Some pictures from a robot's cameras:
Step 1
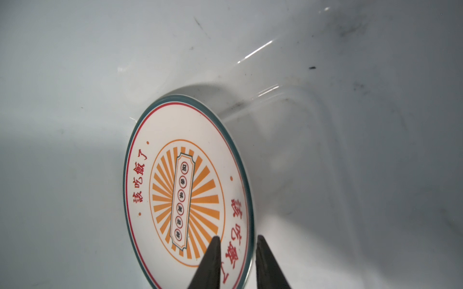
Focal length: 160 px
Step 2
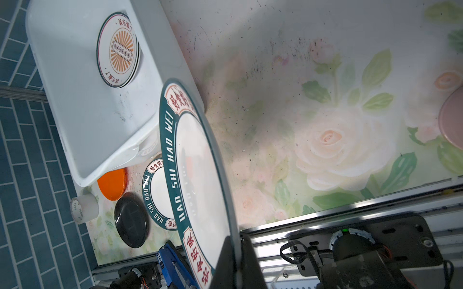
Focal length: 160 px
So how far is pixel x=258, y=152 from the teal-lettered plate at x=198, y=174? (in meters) ~0.186 m
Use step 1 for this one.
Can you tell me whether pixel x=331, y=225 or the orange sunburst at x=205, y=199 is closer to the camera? pixel x=331, y=225
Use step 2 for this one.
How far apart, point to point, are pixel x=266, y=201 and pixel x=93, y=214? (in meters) ~0.642 m
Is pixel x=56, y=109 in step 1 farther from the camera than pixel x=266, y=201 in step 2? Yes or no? no
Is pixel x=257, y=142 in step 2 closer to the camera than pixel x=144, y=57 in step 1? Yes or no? no
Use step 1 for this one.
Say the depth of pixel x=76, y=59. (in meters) ~0.102 m
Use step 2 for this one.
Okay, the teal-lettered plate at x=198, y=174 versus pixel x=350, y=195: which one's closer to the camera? the teal-lettered plate at x=198, y=174
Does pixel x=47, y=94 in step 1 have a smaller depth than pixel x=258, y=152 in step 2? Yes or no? yes
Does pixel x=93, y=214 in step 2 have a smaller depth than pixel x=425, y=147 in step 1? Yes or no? no
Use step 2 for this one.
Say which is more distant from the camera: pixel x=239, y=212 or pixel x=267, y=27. pixel x=239, y=212
